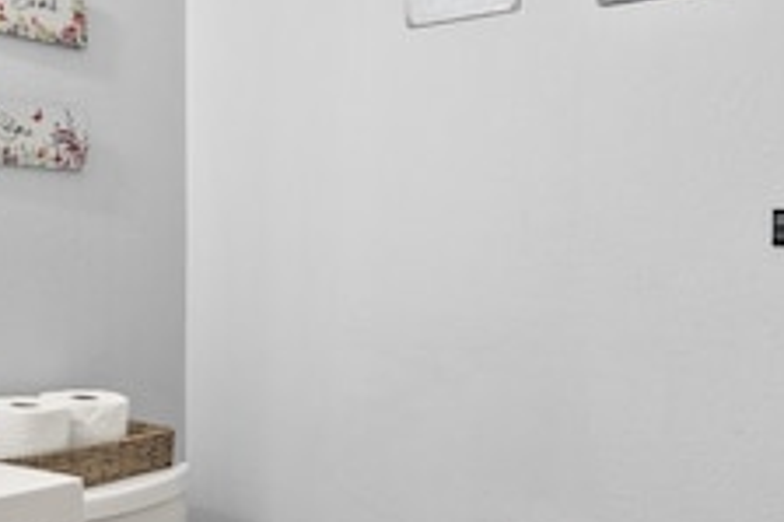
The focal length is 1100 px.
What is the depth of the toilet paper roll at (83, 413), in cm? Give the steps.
Edges: (40, 400), (129, 400)
True size ≈ 14.4 cm
Size in the image = 129 − 40 = 89 px
Depth = focal length × true size / size in the image = 1100 × 14.4 / 89 = 178.0 cm
